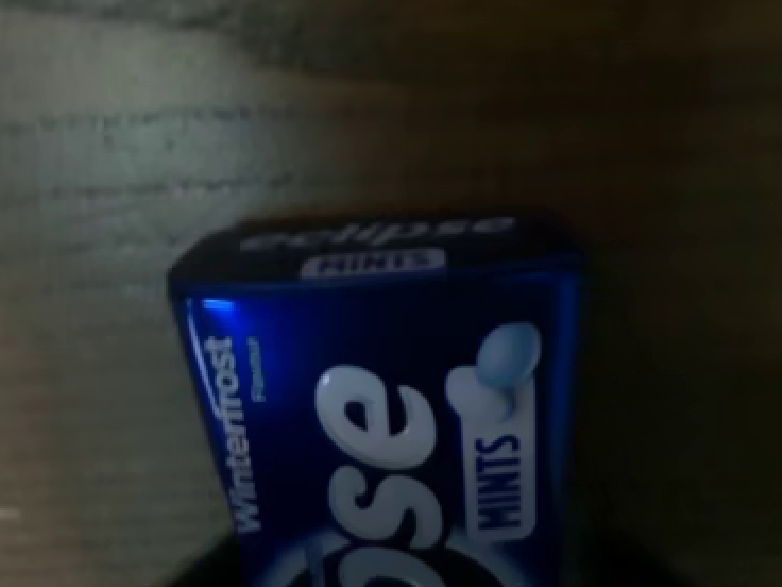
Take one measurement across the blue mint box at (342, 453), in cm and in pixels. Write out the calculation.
Physical span ≈ 3.4 cm
Opposite edges: (215, 453), (566, 453)
Span in the image = 566 − 215 = 351 px
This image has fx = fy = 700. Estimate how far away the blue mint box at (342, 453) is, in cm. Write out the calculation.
Distance from the camera = focal length × physical span ÷ span in the image = 700 × 3.4 ÷ 351 = 6.8 cm
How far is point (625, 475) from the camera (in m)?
0.10
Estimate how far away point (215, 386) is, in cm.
6.4
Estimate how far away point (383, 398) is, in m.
0.06
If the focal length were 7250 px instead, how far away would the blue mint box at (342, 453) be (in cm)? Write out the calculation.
Distance from the camera = focal length × physical span ÷ span in the image = 7250 × 3.4 ÷ 351 = 70.2 cm
